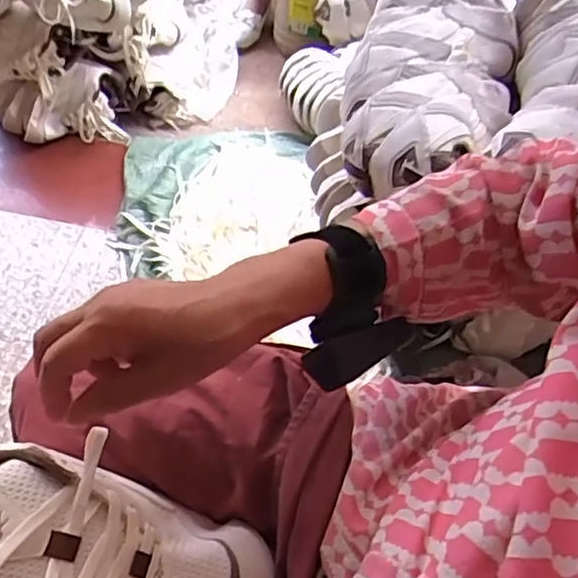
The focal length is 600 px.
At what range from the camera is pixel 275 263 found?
1.173ft

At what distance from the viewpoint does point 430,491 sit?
13.24 inches

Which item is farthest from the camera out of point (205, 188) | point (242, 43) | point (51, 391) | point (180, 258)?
point (242, 43)

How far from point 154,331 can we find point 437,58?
610 millimetres

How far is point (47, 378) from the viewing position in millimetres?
322

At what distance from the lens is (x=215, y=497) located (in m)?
0.407

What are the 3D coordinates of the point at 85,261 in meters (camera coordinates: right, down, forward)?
(-0.360, -0.047, 1.052)

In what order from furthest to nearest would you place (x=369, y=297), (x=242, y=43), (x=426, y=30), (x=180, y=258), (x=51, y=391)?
(x=242, y=43), (x=180, y=258), (x=426, y=30), (x=369, y=297), (x=51, y=391)

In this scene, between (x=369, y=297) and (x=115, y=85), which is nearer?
(x=369, y=297)

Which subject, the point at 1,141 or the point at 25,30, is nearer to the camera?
the point at 25,30

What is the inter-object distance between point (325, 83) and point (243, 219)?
14.74 inches

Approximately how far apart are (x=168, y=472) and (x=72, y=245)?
0.753 m

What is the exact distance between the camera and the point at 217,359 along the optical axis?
332 millimetres

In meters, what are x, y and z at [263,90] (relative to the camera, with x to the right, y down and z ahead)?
(-0.062, -0.465, 1.467)

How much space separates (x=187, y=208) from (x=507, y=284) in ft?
2.459

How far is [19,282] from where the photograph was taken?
101.4 centimetres

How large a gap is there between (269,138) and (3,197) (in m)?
0.556

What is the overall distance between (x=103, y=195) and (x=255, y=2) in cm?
73.0

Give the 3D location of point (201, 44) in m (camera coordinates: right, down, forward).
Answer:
(-0.211, -0.581, 1.483)

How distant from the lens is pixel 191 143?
4.111 feet

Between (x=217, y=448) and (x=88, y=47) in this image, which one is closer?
(x=217, y=448)

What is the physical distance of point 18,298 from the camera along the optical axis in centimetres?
99.7

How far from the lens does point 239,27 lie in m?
1.569
